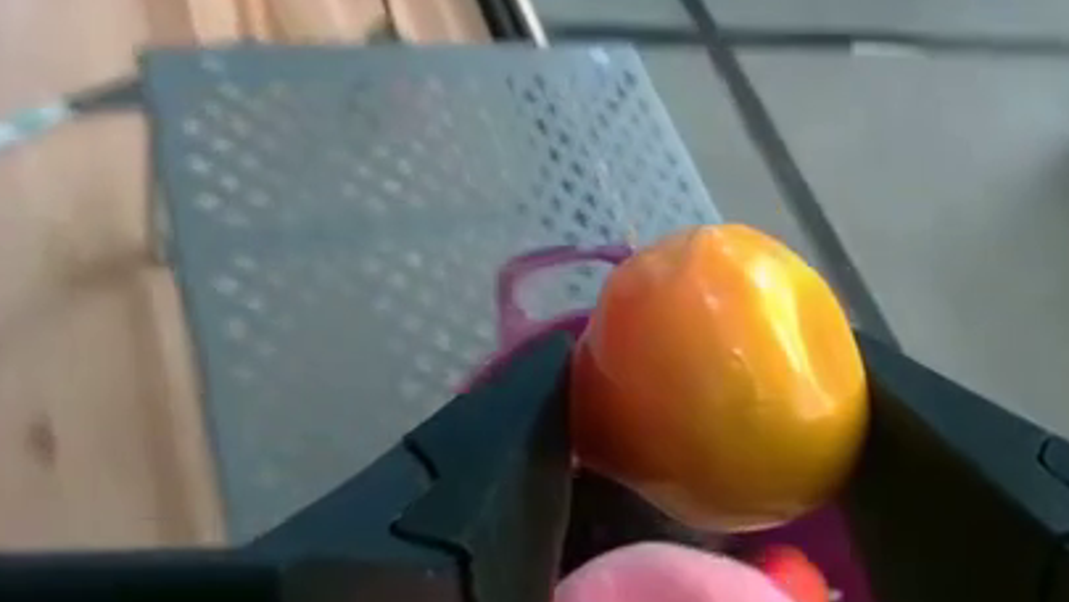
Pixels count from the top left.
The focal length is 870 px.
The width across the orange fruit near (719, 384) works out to 2.9 centimetres.
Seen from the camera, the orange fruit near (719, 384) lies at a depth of 8.1 centimetres.
